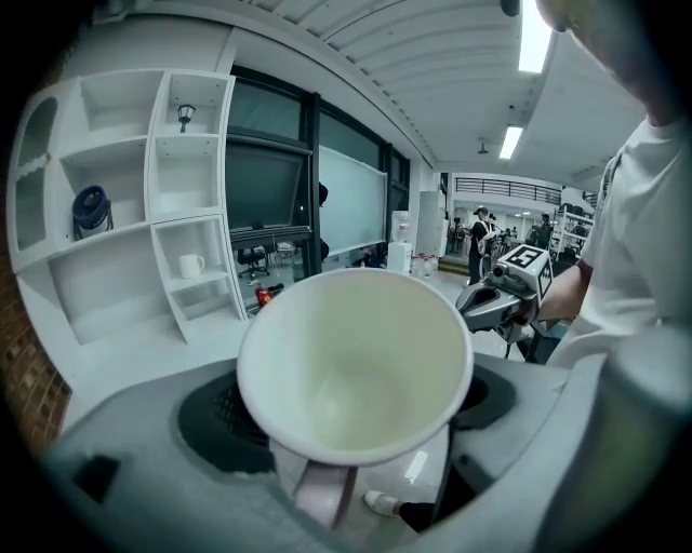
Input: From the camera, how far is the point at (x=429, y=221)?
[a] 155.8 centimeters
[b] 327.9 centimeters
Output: b
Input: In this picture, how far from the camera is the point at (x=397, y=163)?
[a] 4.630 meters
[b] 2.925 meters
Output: b
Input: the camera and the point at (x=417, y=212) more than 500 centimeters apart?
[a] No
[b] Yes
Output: a
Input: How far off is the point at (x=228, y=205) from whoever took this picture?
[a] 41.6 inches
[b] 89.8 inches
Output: a
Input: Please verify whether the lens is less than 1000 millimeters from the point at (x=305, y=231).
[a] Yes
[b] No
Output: b
